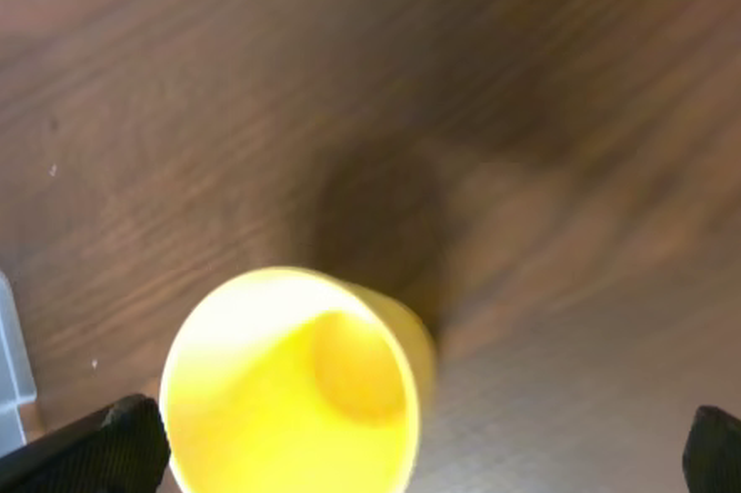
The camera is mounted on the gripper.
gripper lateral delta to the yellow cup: Left by 49 mm
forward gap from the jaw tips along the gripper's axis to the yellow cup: 105 mm
